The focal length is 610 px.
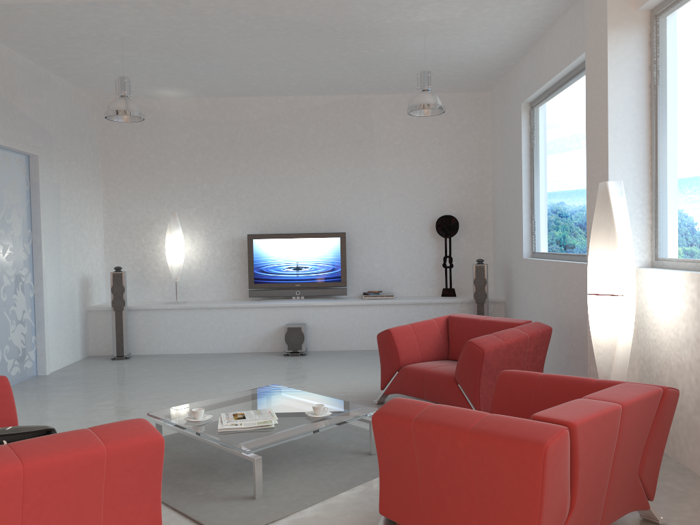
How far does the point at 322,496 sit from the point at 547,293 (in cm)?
376

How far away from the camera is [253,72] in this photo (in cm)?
732

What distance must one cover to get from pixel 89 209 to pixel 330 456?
5.68 meters

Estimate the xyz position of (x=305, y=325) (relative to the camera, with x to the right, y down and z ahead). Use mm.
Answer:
(-574, 810, 7765)

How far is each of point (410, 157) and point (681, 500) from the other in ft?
19.9

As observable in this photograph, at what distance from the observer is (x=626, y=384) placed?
9.25 feet

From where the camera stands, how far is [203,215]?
8572 mm

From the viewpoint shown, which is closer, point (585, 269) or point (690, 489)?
point (690, 489)

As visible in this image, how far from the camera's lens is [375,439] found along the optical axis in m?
2.82

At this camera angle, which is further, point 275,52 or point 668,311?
point 275,52

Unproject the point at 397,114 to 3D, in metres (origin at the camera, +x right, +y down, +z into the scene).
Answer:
(0.67, -2.08, 8.54)

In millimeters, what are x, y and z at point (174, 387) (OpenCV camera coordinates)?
(-1764, 1262, 6099)

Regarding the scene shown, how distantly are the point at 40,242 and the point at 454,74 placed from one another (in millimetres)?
5286

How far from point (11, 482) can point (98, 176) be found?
7020 mm

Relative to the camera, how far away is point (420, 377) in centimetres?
484

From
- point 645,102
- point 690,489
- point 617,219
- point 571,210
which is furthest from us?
point 571,210

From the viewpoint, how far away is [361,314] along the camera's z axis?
316 inches

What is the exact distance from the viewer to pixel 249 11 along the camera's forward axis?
17.8 ft

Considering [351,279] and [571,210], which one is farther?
[351,279]

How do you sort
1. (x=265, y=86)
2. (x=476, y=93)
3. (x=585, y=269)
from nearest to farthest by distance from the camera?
(x=585, y=269), (x=265, y=86), (x=476, y=93)

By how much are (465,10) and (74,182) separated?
5195mm

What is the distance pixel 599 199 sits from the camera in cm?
394

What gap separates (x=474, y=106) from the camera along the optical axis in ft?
28.0
